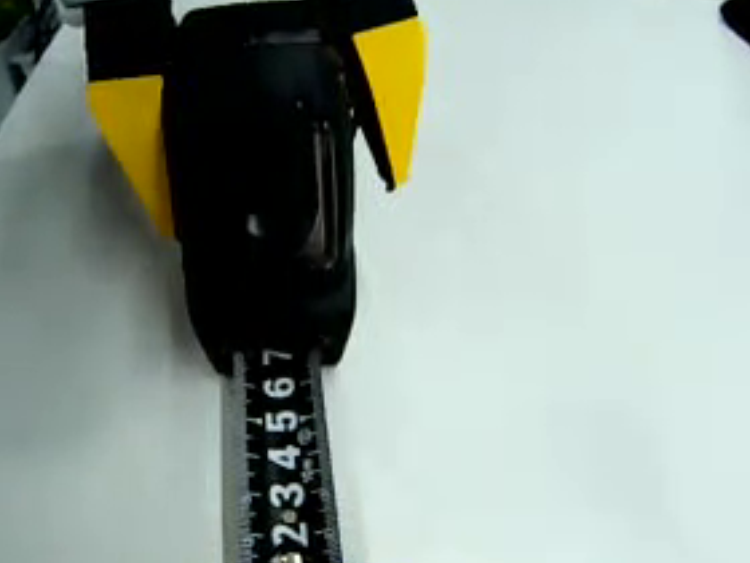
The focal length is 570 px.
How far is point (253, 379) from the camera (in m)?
0.151
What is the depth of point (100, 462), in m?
0.147
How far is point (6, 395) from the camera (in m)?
0.160
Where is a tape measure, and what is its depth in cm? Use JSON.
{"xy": [285, 497], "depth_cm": 12.6}
